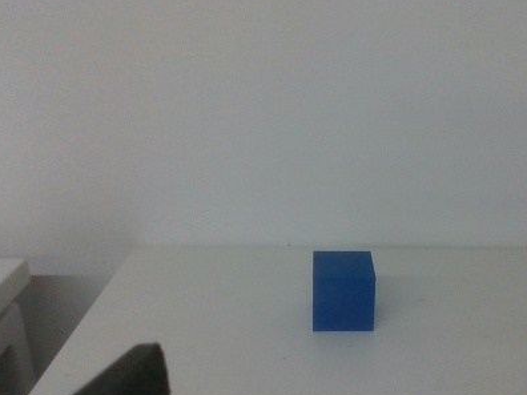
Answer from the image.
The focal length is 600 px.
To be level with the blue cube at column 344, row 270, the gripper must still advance 338 mm.
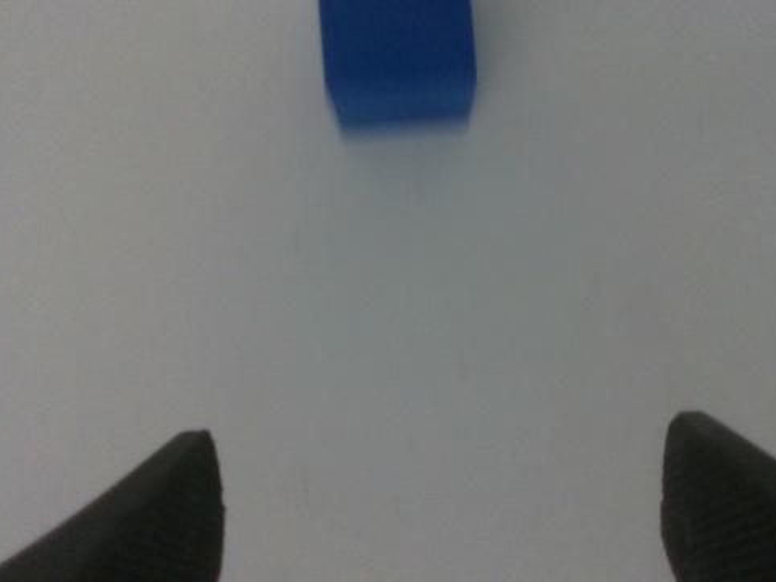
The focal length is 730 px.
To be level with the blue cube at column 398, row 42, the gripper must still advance 158 mm.
